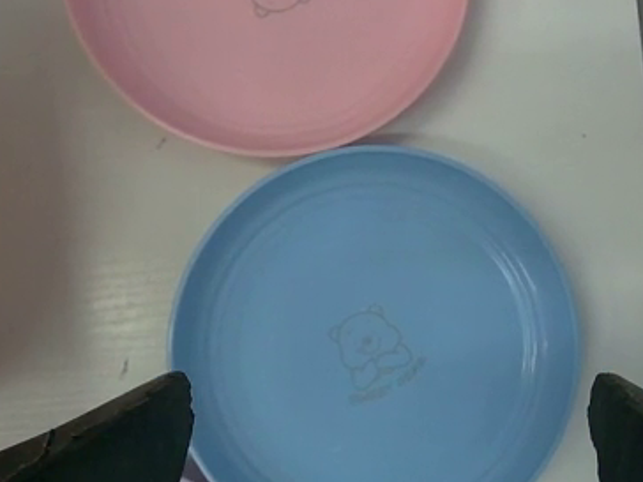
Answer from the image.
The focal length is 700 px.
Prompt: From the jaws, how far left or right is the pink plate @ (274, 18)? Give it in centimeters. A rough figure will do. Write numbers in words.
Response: left seven centimetres

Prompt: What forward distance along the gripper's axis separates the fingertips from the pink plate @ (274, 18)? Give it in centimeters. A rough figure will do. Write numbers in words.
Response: twenty-six centimetres

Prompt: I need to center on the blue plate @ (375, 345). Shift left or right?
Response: left

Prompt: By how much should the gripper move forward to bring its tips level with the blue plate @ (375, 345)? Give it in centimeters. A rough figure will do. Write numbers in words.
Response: thirteen centimetres

